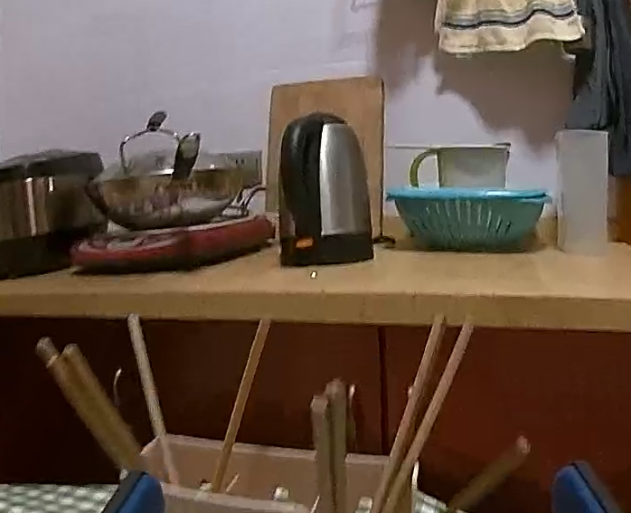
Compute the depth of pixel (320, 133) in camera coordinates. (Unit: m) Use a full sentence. In this image, the depth of pixel (320, 133) is roughly 0.810 m.
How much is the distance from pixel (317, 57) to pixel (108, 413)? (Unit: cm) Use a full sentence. distance from pixel (317, 57) to pixel (108, 413) is roughly 106.3 cm
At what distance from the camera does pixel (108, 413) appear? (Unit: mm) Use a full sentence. In camera coordinates, pixel (108, 413) has a depth of 297 mm.
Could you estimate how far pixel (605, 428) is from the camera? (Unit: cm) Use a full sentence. The range from the camera to pixel (605, 428) is 58.1 cm.
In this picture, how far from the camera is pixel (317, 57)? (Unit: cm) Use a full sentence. The range from the camera to pixel (317, 57) is 120.5 cm.
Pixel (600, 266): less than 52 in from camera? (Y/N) Y.
